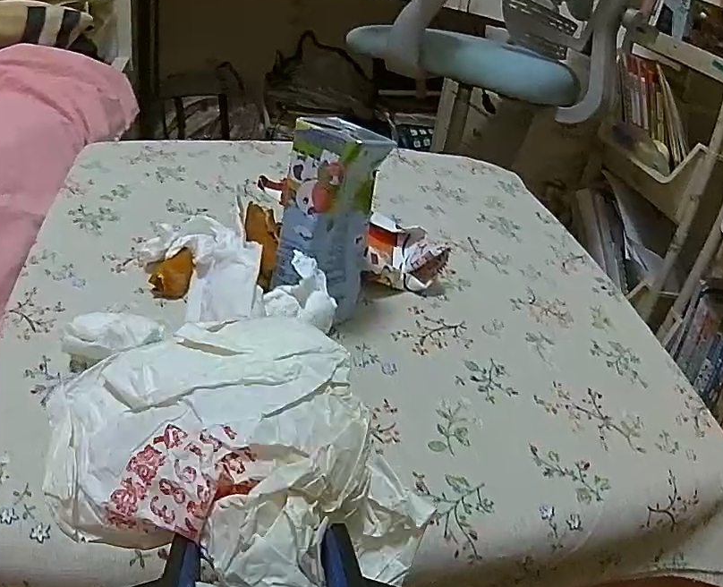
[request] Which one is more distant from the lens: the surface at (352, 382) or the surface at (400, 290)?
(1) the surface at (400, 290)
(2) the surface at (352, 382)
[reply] (1)
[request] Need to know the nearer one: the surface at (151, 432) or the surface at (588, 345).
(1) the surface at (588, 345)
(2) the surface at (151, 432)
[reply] (2)
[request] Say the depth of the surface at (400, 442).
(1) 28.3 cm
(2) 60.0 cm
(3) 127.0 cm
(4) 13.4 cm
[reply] (1)
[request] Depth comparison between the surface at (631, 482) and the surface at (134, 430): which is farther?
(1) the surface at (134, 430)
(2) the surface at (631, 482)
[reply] (2)
